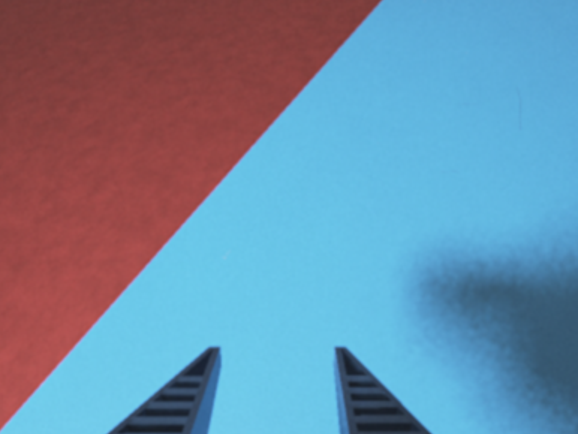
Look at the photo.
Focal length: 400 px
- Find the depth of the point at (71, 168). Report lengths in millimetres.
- 1460 millimetres
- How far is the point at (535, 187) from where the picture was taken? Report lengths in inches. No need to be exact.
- 9 inches
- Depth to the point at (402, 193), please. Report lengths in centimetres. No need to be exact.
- 24 centimetres
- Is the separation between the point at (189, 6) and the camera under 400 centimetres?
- yes
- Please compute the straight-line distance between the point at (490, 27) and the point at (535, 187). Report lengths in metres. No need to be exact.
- 0.18 metres
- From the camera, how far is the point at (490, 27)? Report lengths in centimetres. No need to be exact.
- 32 centimetres
